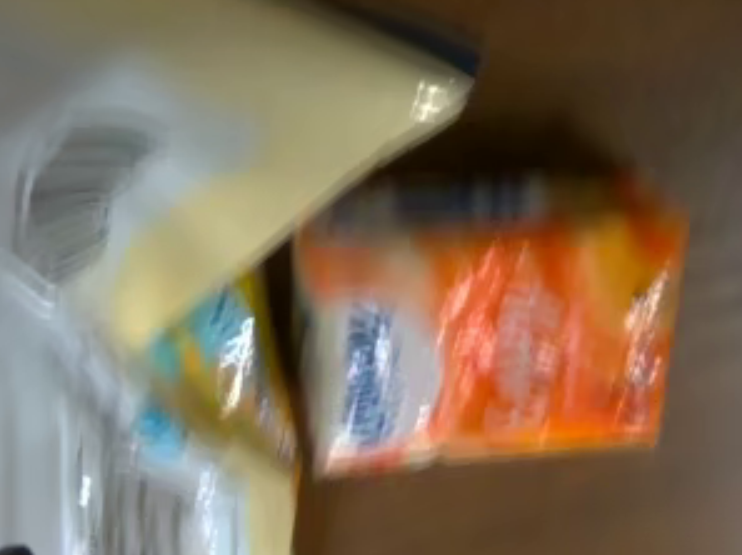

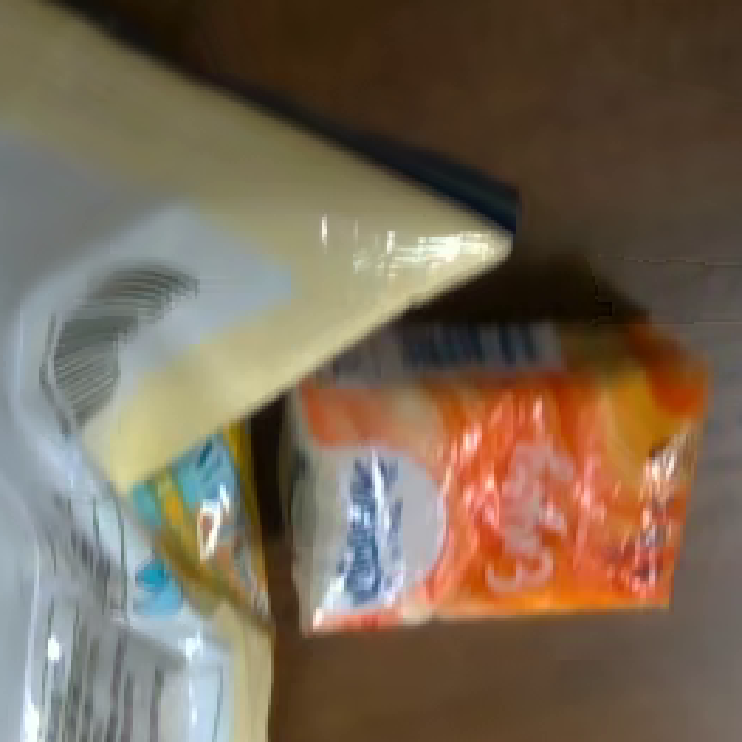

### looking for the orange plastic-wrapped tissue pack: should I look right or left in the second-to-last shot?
right

